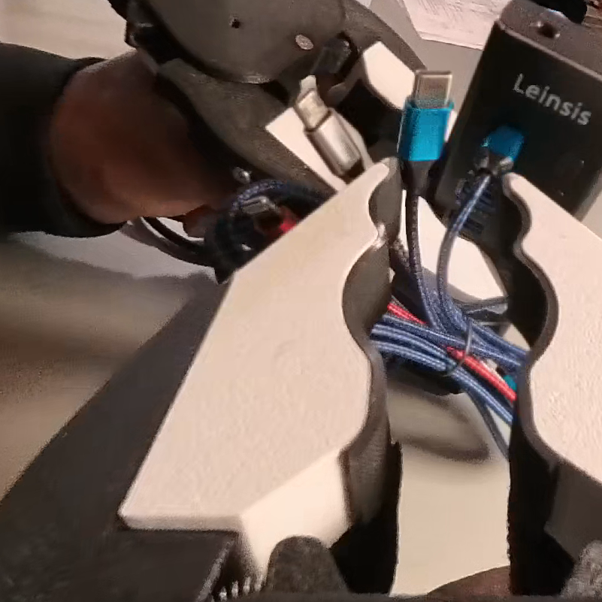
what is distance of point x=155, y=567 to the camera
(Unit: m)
0.069 m
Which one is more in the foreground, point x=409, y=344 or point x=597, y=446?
point x=597, y=446
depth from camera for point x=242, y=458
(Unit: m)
0.077 m
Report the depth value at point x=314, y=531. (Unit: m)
0.074 m
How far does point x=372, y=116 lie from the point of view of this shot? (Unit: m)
0.220 m
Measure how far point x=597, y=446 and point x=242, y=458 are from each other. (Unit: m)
0.042 m
